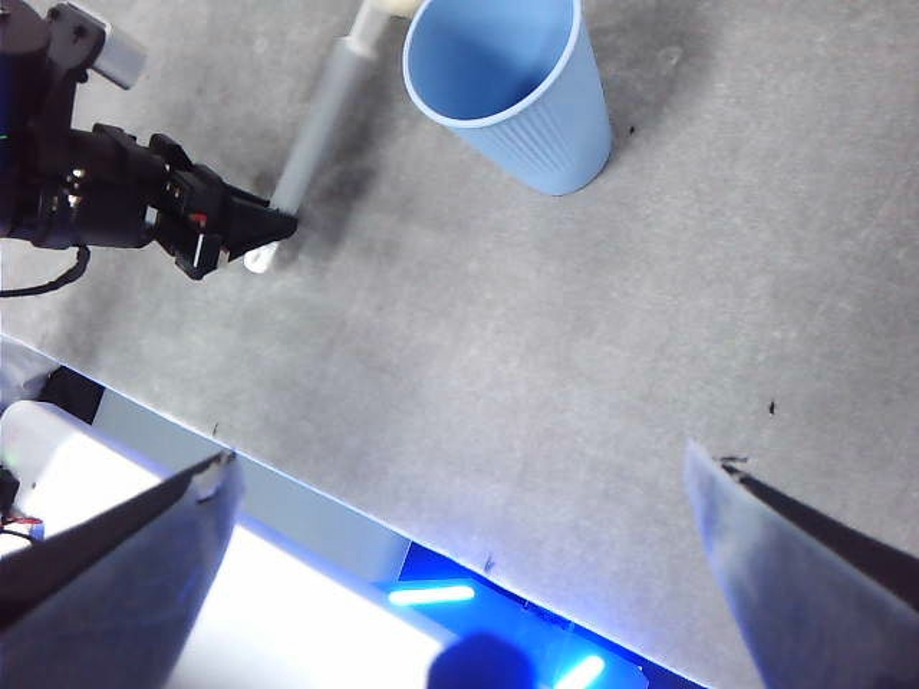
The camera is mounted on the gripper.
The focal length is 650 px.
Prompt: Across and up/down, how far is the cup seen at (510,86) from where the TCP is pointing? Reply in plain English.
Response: I'd say 0.9 inches to the right and 2.9 inches up.

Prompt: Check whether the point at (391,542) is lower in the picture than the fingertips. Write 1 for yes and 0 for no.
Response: 1.

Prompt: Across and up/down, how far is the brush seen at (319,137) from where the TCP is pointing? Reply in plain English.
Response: I'd say 4.1 inches to the left and 1.7 inches up.

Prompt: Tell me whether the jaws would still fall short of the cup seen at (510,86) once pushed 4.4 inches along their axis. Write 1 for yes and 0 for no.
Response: 1

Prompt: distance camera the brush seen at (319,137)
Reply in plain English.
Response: The depth is 17.7 inches.

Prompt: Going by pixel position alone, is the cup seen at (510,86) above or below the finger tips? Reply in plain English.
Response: The cup seen at (510,86) appears above the finger tips in the image.

